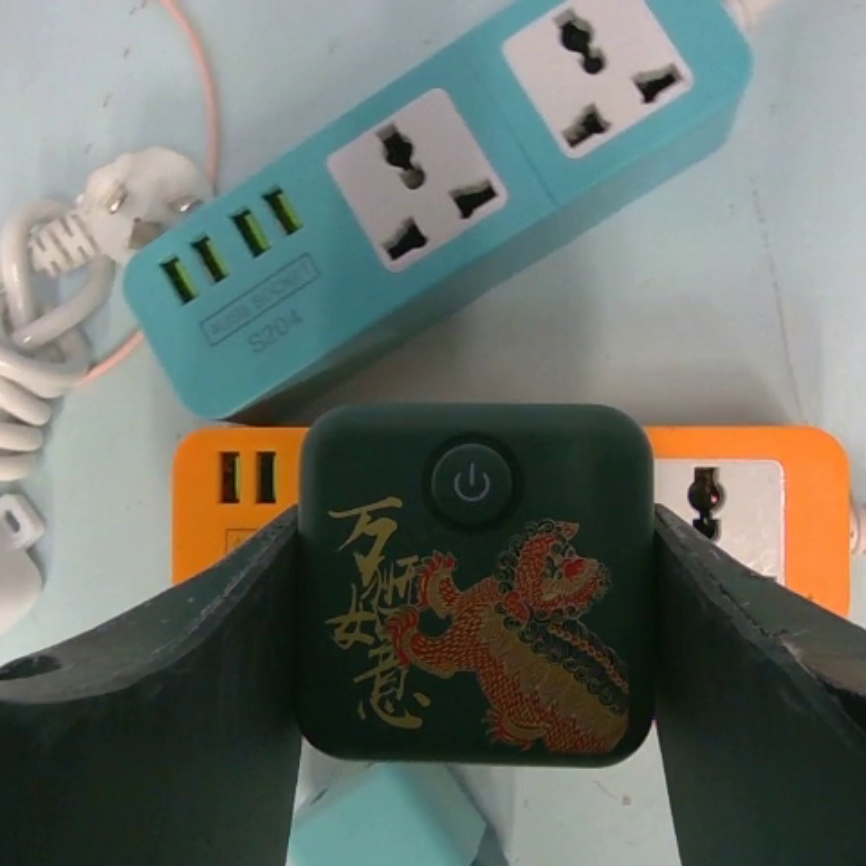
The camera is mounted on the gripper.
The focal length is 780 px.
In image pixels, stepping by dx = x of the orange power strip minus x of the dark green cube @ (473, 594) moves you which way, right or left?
left
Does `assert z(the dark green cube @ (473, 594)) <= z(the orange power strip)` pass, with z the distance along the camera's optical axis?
yes
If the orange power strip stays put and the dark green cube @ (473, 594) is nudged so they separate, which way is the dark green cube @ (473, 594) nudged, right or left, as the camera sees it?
right
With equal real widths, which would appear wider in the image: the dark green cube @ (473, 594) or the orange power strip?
the dark green cube
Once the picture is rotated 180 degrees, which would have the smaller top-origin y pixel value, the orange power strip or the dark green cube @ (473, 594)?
the dark green cube
